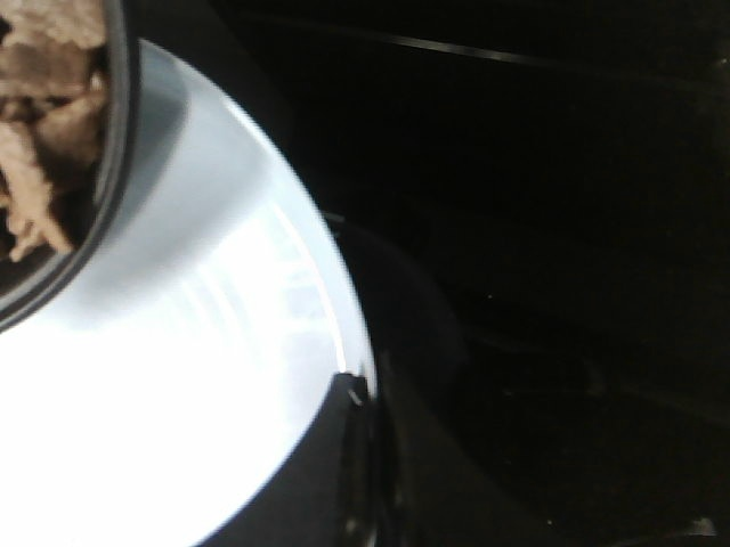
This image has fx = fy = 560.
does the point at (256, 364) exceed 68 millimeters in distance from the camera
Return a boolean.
true
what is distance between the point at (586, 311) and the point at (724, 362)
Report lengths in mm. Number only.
38
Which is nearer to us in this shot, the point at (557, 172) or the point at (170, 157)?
point at (170, 157)
